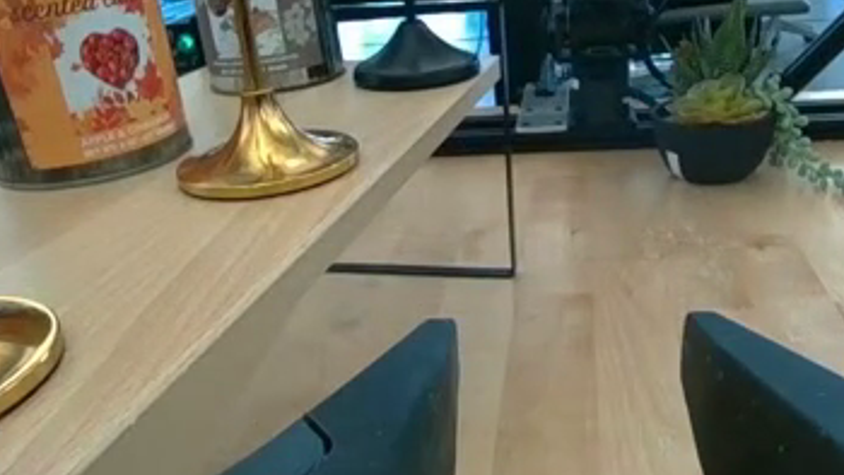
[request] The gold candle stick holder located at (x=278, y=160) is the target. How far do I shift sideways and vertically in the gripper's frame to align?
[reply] left 85 mm, down 23 mm
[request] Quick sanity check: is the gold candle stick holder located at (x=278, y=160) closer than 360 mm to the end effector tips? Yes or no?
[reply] yes
